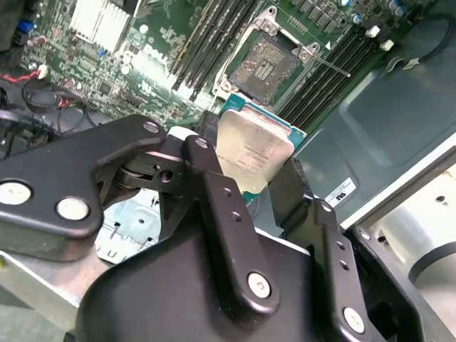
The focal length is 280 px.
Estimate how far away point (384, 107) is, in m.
0.26
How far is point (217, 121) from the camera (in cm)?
13.8
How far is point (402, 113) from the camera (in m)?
0.23
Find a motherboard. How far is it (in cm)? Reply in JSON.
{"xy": [165, 60], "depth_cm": 29.1}
